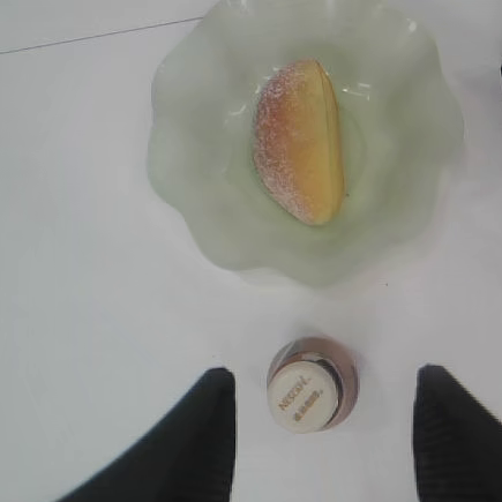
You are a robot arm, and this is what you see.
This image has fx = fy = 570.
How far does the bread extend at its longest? Around 112 mm
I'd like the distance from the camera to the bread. Around 382 mm
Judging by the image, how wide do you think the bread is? Around 59 mm
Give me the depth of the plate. Around 428 mm
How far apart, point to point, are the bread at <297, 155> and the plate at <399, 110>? Around 98 mm
